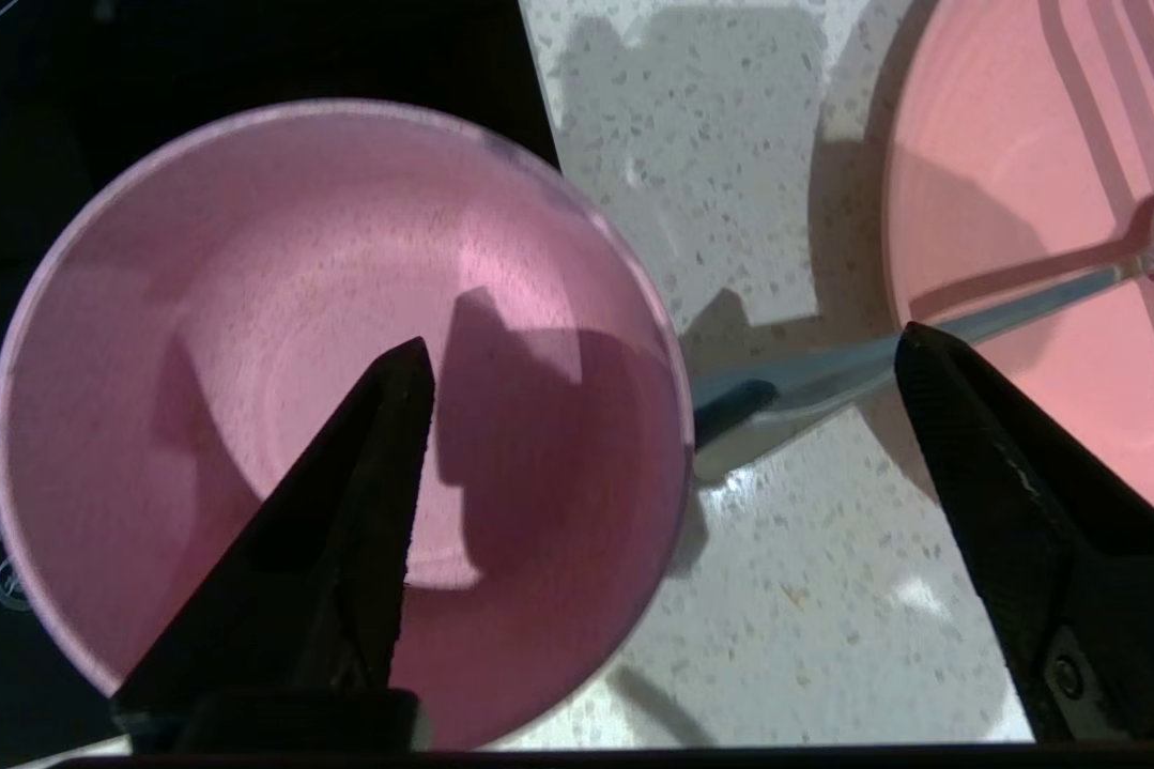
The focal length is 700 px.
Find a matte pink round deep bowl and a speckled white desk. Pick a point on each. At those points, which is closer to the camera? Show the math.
Matte pink round deep bowl: pixel (267, 352), depth ≈ 16.7 cm
Speckled white desk: pixel (804, 599), depth ≈ 19.7 cm
Depths: 16.7 < 19.7
Closer to the camera: matte pink round deep bowl
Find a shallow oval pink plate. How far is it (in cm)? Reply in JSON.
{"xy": [1039, 193], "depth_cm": 19.0}
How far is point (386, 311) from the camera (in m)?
0.170
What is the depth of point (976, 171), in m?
0.187
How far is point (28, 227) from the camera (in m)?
0.169
